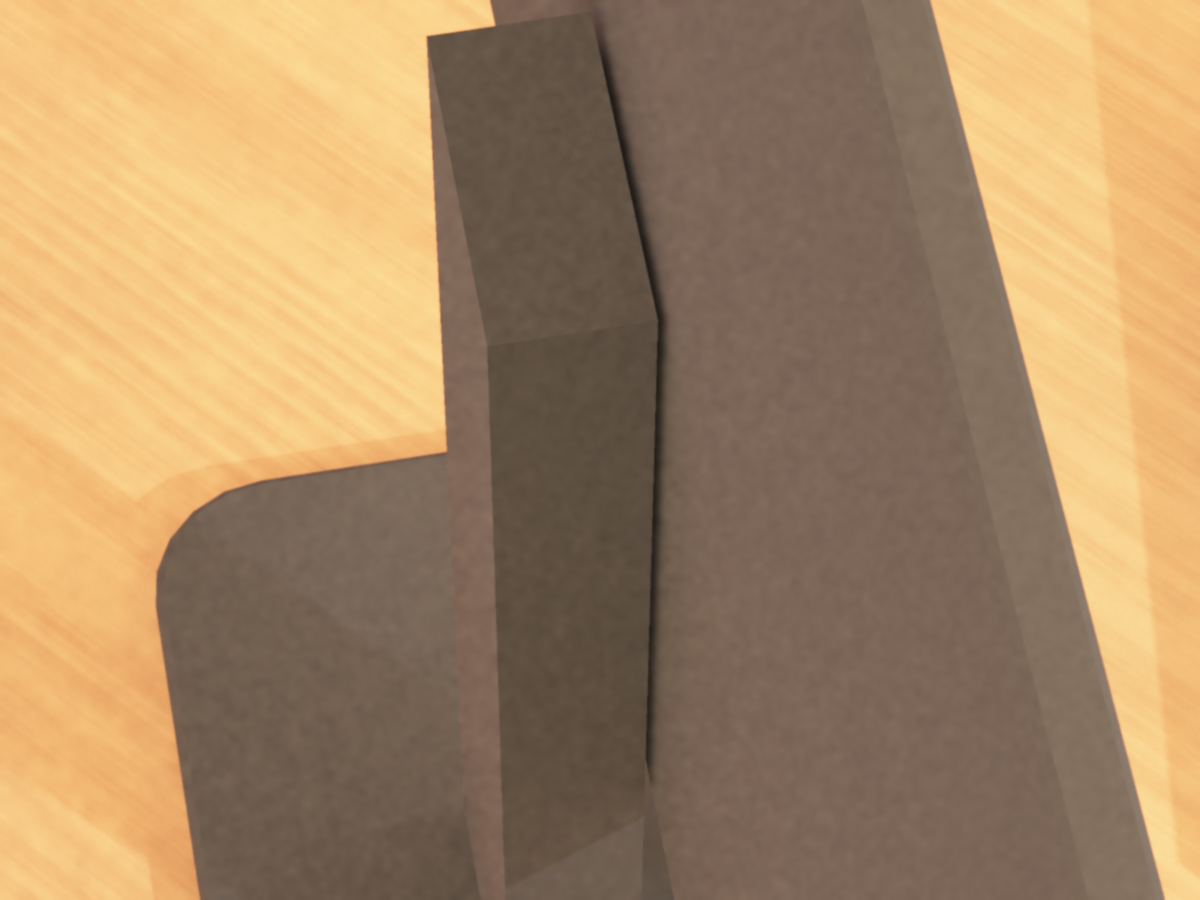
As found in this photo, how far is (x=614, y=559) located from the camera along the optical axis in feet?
2.447

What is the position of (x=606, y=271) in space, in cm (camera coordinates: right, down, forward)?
(0.1, -2.6, 68.9)

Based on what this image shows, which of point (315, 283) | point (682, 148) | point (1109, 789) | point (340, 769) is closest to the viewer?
point (1109, 789)

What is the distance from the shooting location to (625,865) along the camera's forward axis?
2.779ft

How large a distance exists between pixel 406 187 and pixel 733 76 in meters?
0.459

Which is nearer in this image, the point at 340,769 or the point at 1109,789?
the point at 1109,789

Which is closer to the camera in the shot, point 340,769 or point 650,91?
point 650,91

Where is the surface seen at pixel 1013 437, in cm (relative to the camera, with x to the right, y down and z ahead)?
(3.9, -0.1, 45.0)

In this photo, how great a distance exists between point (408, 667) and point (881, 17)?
19.60 inches

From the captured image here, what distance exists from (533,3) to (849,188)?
328mm

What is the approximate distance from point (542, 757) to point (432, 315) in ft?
0.741

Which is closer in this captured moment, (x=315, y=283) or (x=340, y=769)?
(x=340, y=769)

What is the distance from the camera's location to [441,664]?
96.0 cm

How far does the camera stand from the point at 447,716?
0.954 meters

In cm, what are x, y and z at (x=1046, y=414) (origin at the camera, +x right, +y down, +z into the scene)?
(9.4, -0.7, 100.1)

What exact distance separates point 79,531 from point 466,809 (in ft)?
0.363

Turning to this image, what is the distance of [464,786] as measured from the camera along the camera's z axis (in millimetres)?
929

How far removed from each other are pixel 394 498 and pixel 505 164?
0.287m

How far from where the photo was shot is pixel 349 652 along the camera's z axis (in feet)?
3.153

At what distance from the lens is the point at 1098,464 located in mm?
995

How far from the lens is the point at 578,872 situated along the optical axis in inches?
33.31

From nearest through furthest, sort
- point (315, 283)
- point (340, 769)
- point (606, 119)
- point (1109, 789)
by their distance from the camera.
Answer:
point (1109, 789) < point (606, 119) < point (340, 769) < point (315, 283)

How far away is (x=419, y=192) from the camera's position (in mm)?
1028
